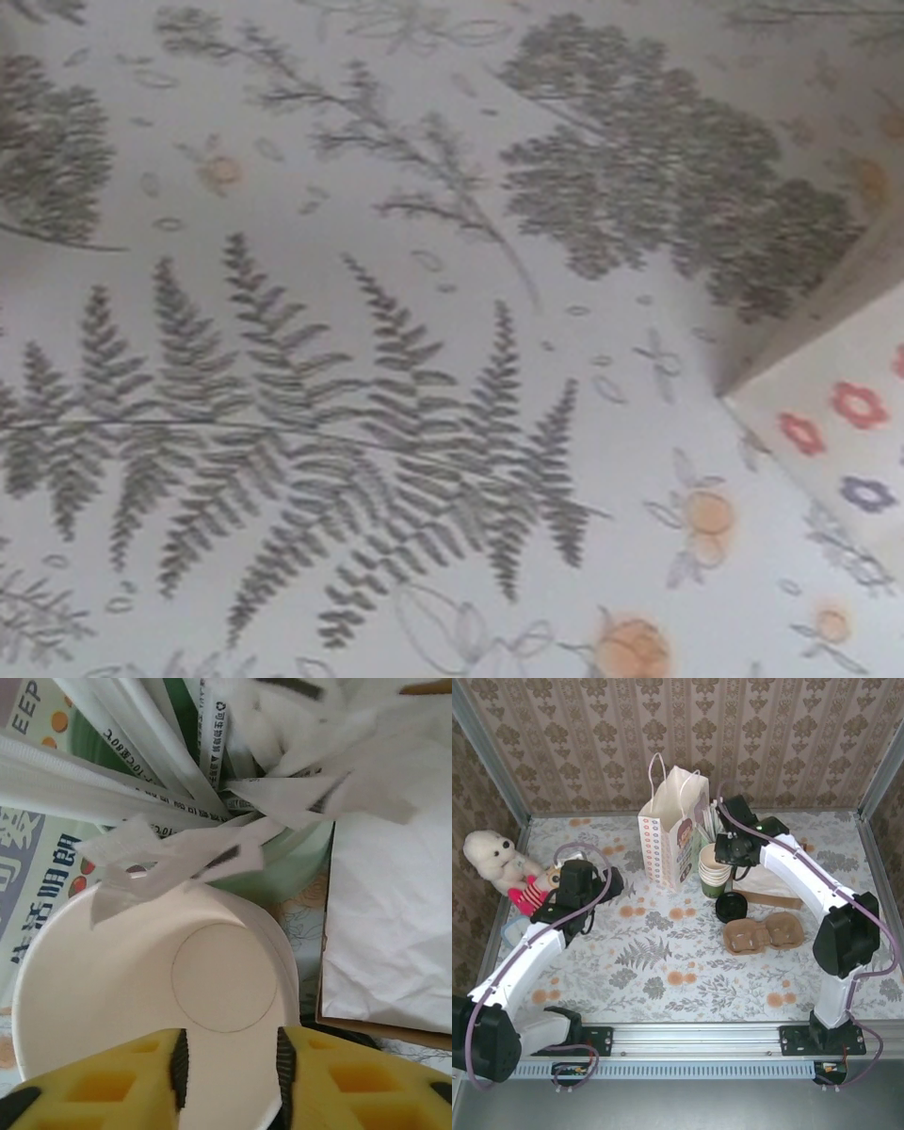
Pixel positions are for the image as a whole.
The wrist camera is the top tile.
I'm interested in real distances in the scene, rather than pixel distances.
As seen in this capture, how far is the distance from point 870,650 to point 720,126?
159 millimetres

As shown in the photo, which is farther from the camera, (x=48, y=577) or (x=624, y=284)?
(x=624, y=284)

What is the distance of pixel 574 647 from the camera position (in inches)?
11.02

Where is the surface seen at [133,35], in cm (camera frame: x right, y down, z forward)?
(-8.7, -8.3, 30.7)

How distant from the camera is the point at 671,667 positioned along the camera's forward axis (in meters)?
0.285

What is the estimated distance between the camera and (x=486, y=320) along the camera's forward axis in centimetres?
30.6

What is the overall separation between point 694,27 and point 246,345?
7.31 inches

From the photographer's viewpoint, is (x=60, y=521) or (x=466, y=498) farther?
(x=466, y=498)

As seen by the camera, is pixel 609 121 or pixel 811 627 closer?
pixel 811 627

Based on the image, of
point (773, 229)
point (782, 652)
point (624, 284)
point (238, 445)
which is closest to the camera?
point (238, 445)

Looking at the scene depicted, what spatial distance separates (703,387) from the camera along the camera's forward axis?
1.041 feet

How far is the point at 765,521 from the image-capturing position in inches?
12.11

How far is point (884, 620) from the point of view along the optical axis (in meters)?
0.307

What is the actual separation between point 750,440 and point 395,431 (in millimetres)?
100

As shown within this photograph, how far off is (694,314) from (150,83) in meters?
0.164

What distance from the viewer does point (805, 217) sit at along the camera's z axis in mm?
351

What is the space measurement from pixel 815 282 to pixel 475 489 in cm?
12.9

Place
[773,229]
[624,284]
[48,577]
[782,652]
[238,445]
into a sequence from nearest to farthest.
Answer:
1. [48,577]
2. [238,445]
3. [782,652]
4. [624,284]
5. [773,229]

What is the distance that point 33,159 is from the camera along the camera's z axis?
0.936ft

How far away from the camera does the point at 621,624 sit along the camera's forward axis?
28.5 cm

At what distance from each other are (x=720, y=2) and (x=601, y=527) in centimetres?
18.7

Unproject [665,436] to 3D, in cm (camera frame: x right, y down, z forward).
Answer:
(5.7, 2.6, 30.8)

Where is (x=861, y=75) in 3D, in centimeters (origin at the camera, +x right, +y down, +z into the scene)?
(13.8, -8.9, 38.1)
